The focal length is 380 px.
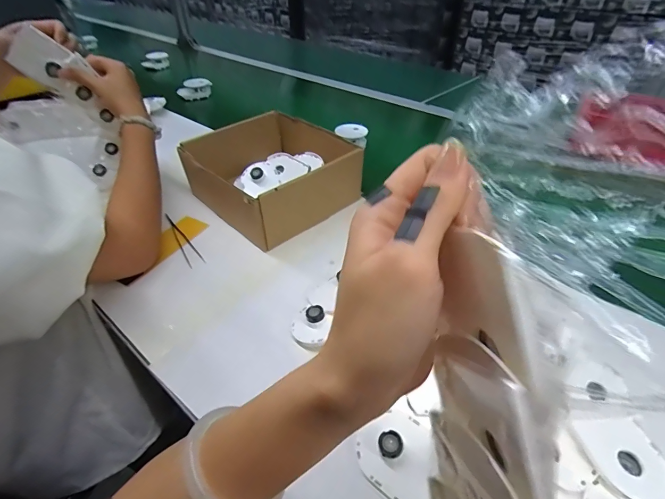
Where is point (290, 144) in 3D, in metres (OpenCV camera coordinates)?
(-0.076, -0.189, 0.678)

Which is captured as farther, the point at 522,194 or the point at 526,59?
the point at 526,59

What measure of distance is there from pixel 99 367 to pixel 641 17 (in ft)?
7.70

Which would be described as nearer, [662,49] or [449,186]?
[449,186]

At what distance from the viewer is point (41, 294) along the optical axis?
1.012 feet

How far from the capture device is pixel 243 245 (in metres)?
0.50

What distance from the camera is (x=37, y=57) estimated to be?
2.009 feet

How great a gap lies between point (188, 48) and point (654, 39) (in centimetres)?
201.0

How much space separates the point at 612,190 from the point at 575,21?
2.32 m

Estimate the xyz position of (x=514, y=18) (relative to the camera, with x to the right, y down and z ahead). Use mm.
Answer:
(965, -1226, 2003)

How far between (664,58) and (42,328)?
93.71 inches

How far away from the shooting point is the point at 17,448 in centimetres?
44.2

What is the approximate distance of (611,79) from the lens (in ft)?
6.09

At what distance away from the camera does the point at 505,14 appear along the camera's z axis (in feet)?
6.67

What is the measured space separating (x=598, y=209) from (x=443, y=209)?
0.05m

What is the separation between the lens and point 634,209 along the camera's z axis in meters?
0.11

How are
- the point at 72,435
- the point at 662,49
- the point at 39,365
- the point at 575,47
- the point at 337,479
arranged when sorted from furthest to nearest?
the point at 575,47 → the point at 662,49 → the point at 72,435 → the point at 39,365 → the point at 337,479

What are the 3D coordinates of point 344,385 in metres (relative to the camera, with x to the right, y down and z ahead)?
(0.005, 0.052, 0.143)

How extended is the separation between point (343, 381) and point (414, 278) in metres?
0.05

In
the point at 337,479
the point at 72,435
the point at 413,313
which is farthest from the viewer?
the point at 72,435

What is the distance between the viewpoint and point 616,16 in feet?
5.63

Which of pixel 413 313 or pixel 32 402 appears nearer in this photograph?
pixel 413 313

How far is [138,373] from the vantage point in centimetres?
52.7
